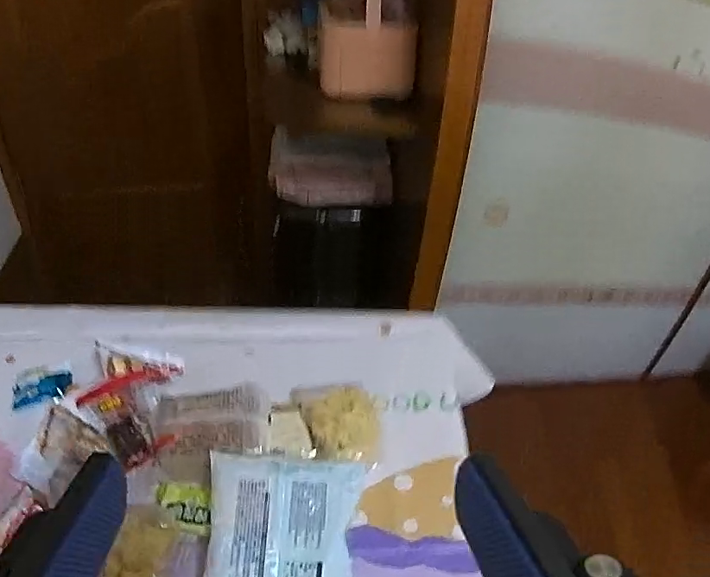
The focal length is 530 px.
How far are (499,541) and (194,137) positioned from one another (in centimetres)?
157.5

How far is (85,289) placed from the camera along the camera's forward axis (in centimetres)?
151.9

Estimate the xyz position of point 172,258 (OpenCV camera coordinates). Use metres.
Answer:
(-0.591, -0.101, 1.647)

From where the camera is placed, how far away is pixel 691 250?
108.4 centimetres

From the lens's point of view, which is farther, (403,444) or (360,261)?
(360,261)

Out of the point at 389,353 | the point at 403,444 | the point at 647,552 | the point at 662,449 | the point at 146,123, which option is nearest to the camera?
the point at 403,444

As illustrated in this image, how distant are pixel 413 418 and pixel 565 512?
0.871m

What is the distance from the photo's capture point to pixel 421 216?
38.94 inches

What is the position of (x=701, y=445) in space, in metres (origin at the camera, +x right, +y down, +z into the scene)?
(1.050, 0.439, 1.279)

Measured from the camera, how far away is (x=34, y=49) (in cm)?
120.9

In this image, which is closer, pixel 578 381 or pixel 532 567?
pixel 532 567

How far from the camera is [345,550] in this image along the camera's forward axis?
0.392 metres

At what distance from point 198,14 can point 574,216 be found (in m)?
1.055

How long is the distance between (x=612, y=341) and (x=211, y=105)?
50.79 inches

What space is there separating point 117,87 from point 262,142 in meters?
0.461

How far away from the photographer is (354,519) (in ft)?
1.433

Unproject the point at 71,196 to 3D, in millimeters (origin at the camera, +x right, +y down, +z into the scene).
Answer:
(-946, -324, 1582)

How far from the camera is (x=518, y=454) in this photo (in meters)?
1.248

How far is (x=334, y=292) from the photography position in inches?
54.49

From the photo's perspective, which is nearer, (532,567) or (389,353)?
(532,567)

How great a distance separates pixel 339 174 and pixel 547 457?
86.8cm

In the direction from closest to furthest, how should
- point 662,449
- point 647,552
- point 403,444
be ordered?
point 403,444 → point 647,552 → point 662,449

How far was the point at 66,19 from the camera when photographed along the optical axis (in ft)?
3.849
